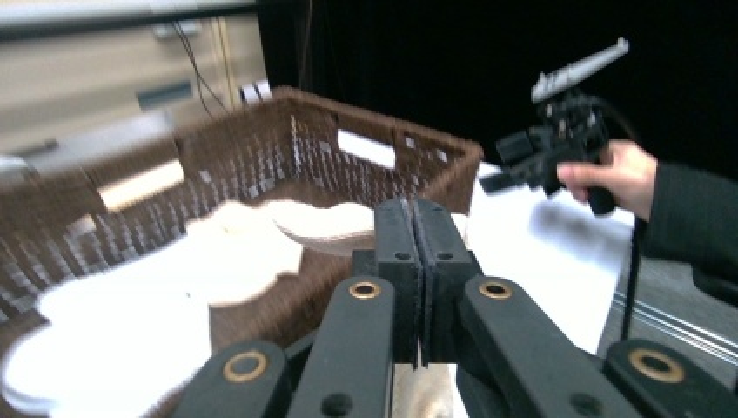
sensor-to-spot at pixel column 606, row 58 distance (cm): 35.5
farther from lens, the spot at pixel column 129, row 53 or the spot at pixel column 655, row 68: spot at pixel column 129, row 53
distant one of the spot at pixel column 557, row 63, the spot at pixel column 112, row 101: spot at pixel column 112, row 101
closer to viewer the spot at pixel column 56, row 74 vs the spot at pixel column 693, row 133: spot at pixel column 693, row 133
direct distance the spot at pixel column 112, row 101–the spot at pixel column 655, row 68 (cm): 171.2
